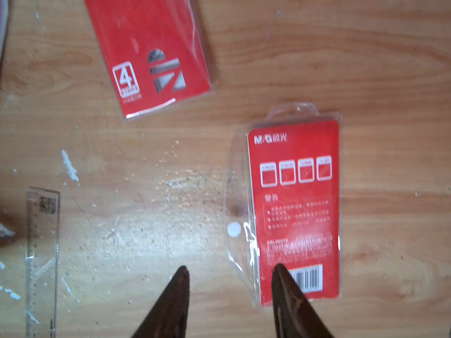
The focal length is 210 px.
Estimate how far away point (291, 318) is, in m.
0.07
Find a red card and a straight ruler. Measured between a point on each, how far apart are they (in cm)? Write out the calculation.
Red card: pixel (294, 151), depth ~ 17.6 cm
Straight ruler: pixel (43, 201), depth ~ 19.0 cm
Difference in the image plane ~ 23.1 cm
Depth difference = 19.0 - 17.6 = 1.4 cm
Total distance = sqrt(difference in the image plane**2 + depth difference**2) = sqrt(23.1**2 + 1.4**2) = 23.1 cm
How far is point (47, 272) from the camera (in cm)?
20.2
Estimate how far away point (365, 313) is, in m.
0.21
